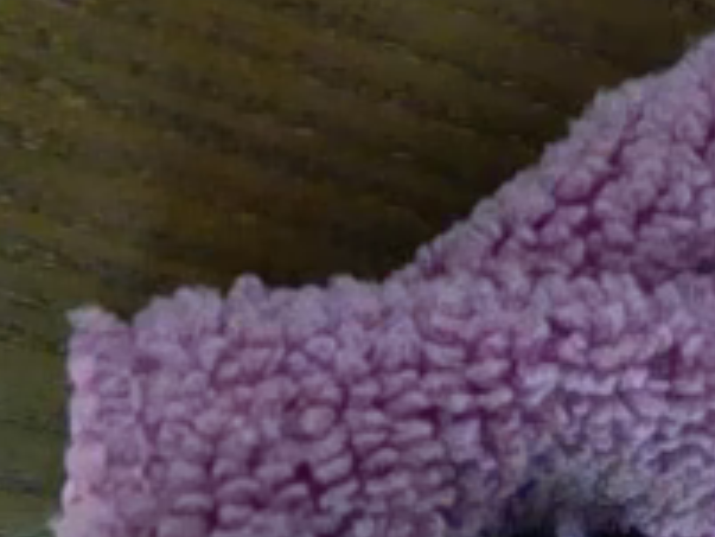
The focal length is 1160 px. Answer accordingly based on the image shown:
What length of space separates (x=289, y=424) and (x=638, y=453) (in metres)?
0.03

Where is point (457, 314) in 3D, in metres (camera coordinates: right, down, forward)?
(0.007, 0.003, 0.078)

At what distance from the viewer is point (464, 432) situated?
79 millimetres

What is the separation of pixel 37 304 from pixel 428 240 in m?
0.03

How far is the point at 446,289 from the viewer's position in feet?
0.26

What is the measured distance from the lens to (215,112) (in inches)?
3.10

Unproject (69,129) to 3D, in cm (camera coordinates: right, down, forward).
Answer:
(-1.8, -0.9, 7.7)

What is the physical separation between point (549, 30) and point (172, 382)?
0.04 meters

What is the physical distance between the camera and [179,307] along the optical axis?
0.262ft

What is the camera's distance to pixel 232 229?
8.3cm

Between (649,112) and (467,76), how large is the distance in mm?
13

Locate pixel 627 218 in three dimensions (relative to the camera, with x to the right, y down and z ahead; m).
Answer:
(0.020, -0.004, 0.082)

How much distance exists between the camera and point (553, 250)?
0.08 meters

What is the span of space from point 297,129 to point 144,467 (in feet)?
0.08

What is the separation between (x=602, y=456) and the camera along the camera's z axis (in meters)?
0.08

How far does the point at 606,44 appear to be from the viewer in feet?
0.27

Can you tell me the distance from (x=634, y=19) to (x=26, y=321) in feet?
0.15

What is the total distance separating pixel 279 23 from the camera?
0.08 m
